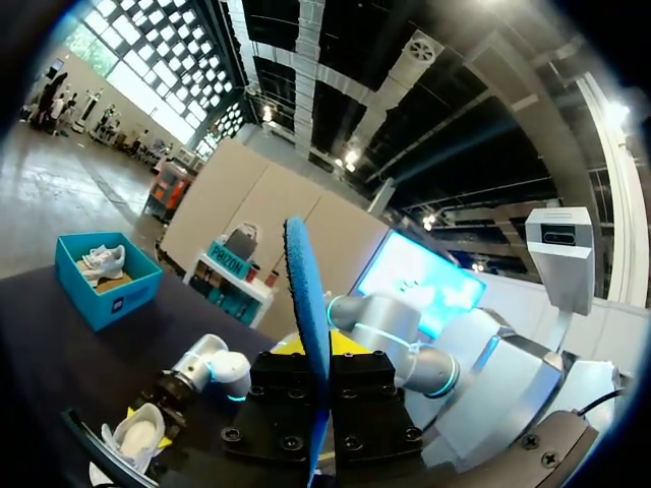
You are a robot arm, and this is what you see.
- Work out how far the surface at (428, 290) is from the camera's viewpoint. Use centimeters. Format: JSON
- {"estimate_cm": 170}
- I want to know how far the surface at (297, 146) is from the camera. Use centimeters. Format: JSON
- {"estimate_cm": 736}
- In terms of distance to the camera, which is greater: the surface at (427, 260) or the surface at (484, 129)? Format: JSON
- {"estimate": "surface at (484, 129)"}
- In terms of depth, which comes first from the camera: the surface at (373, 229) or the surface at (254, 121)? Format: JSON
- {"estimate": "surface at (373, 229)"}
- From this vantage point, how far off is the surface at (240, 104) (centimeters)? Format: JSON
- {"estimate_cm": 651}
